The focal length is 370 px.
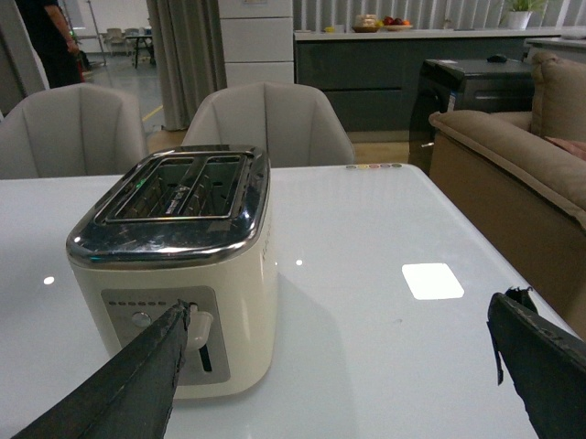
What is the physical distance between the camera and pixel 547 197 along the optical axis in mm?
1046

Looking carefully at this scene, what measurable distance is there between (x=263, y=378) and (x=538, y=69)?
6.151ft

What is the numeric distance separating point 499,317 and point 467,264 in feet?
1.653

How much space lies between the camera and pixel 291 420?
34.5 cm

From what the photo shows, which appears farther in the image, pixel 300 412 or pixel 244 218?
pixel 300 412

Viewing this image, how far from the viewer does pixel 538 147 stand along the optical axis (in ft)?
3.823

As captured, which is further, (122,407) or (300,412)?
(300,412)

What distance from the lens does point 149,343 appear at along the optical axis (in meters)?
0.081

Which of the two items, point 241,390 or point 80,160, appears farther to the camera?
point 80,160

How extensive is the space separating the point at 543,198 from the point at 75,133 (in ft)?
4.509

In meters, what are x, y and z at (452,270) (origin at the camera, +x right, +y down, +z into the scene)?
(0.235, 0.069, 0.539)

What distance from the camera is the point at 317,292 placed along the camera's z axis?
502mm

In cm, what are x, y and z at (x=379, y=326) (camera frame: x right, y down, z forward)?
(10.4, 12.6, 44.6)

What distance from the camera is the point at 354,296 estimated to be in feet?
1.614

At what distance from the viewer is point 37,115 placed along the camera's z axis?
1.027 m

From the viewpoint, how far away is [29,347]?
1.397 feet

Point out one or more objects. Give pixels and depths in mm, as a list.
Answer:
- toaster (184, 265): 255 mm
- sofa (513, 175): 1202 mm

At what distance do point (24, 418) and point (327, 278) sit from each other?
0.374 metres
